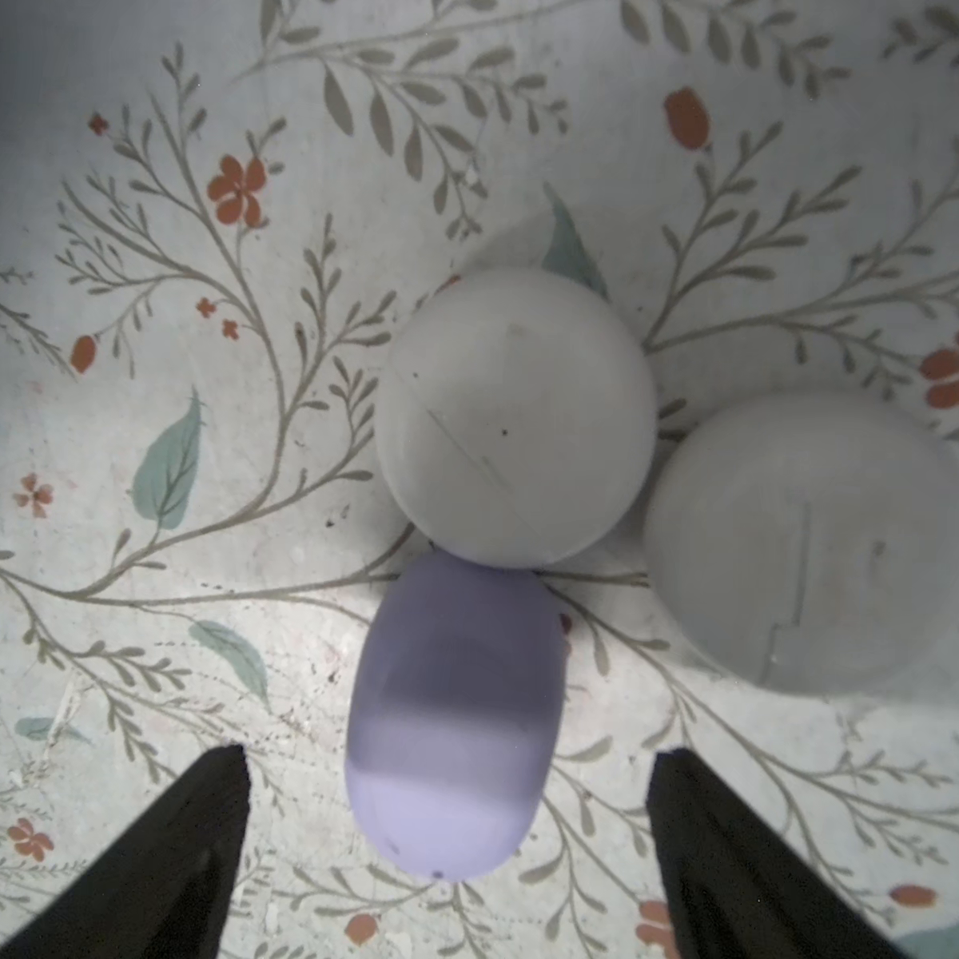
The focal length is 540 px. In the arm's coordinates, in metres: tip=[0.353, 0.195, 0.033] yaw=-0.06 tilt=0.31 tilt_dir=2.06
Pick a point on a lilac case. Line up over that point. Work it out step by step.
Lilac case: at (454, 714)
Spot straight below the gripper: (458, 774)
Error right in the picture ≈ -0.001 m
Error up in the picture ≈ 0.011 m
Picture right, in the arm's axes = (cos(yaw), sin(yaw)) = (cos(-0.06), sin(-0.06)) = (0.998, -0.060)
Picture up, in the arm's axes = (-sin(yaw), cos(yaw)) = (0.060, 0.998)
Move = error right × picture right + error up × picture up = -0.001 × (0.998, -0.060) + 0.011 × (0.060, 0.998) = (0.000, 0.011) m
Target = tip + move = (0.353, 0.195) + (0.000, 0.011) = (0.353, 0.206) m
Distance to move = √(0.000² + 0.011²) = 0.011 m
Lined up before the move (within 0.02 m)? 0.011 < 0.02, so yes
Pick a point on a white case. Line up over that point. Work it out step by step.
White case: at (511, 416)
Spot straight below the gripper: (458, 774)
Error right in the picture ≈ 0.008 m
Error up in the picture ≈ 0.059 m
Picture right, in the arm's axes = (cos(yaw), sin(yaw)) = (cos(-0.06), sin(-0.06)) = (0.998, -0.060)
Picture up, in the arm's axes = (-sin(yaw), cos(yaw)) = (0.060, 0.998)
Move = error right × picture right + error up × picture up = 0.008 × (0.998, -0.060) + 0.059 × (0.060, 0.998) = (0.012, 0.058) m
Target = tip + move = (0.353, 0.195) + (0.012, 0.058) = (0.365, 0.253) m
Distance to move = √(0.012² + 0.058²) = 0.059 m
Lined up before the move (within 0.02 m)? 0.059 ≥ 0.02, so no
